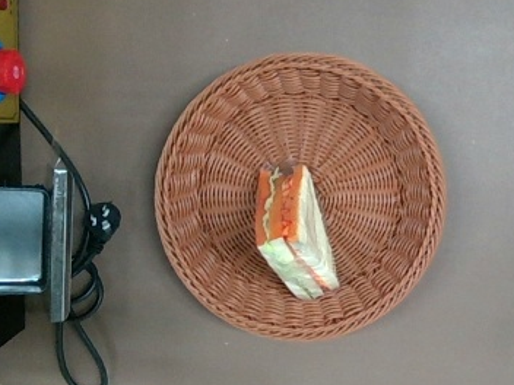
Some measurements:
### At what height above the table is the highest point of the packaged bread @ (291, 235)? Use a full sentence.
The top of the packaged bread @ (291, 235) is 13.2cm above the table.

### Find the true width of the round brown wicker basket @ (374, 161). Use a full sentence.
The physical width of the round brown wicker basket @ (374, 161) comes out to 29.1cm.

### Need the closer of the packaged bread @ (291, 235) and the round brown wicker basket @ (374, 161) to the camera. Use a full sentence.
Of the two, the packaged bread @ (291, 235) and the round brown wicker basket @ (374, 161), the one nearest the camera is the packaged bread.

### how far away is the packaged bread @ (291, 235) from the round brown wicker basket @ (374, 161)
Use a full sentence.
A string stretched from the round brown wicker basket @ (374, 161) to the packaged bread @ (291, 235) would measure 15.7cm.

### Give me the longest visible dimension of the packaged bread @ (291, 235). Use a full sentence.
The object referred to as the packaged bread @ (291, 235) is roughly 14.1cm long.

